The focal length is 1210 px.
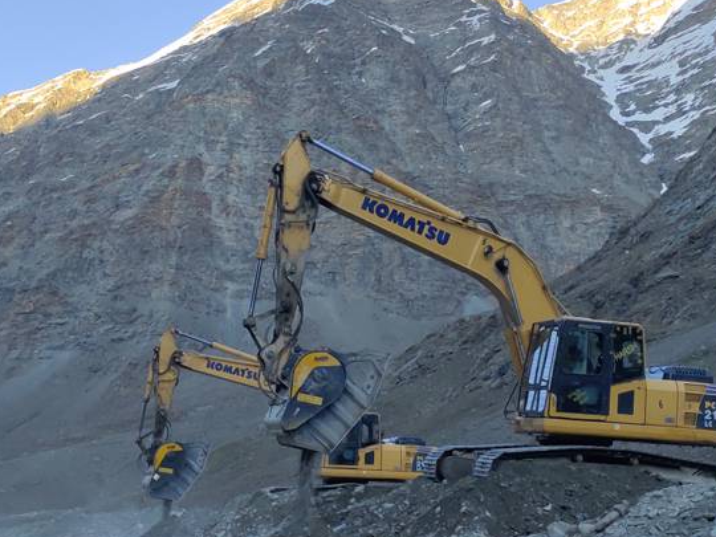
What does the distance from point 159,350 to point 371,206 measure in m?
19.0

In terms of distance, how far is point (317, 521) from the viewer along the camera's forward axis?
17.8 metres

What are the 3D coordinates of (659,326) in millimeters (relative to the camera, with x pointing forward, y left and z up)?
(46473, -11766, -2278)

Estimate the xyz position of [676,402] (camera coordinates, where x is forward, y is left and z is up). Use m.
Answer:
(18.61, -4.99, -2.10)

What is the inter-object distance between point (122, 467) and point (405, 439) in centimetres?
3879

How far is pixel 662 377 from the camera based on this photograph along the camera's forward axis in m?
19.0

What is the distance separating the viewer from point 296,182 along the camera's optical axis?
58.7 ft

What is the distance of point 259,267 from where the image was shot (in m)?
17.1

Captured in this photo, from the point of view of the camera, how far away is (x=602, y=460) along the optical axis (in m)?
18.4

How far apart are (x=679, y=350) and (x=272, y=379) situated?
88.3 ft

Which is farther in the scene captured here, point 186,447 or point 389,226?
point 186,447

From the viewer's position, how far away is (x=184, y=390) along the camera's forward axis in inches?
3133

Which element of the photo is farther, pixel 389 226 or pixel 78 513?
pixel 78 513

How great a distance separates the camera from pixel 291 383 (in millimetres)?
16092

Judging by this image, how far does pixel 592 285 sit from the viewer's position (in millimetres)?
56143

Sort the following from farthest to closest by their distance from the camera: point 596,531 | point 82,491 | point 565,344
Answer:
point 82,491
point 565,344
point 596,531

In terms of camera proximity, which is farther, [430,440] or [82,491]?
[82,491]

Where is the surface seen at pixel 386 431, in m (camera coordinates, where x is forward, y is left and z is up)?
(53.87, -1.29, -7.29)

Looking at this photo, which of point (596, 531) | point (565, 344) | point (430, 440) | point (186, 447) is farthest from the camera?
point (430, 440)

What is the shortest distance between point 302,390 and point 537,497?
3.81 meters

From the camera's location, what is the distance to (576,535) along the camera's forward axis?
15.0m

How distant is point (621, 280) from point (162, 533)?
90.1 feet

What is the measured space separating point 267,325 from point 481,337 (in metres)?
43.7
